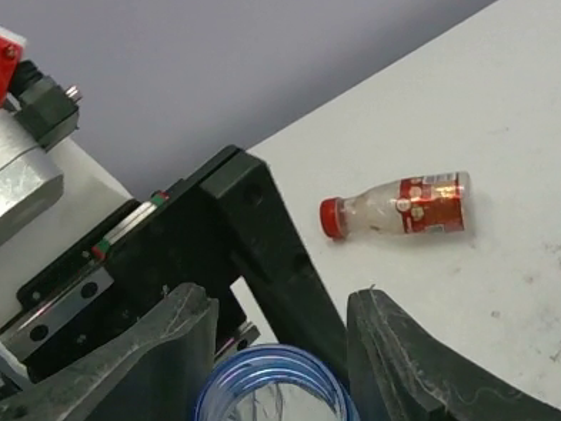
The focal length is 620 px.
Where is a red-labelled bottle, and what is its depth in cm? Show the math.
Position in the image: (420, 203)
Edge pixels: (319, 210), (468, 201)
Size in the image = √((468 - 319)² + (210 - 201)²) = 149 px
True size ≈ 14.5 cm
Distance from the camera = focal length × true size / size in the image = 620 × 14.5 / 149 = 60.3 cm
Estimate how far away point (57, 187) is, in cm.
19.0
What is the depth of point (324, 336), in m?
0.219
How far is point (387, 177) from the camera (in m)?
0.675
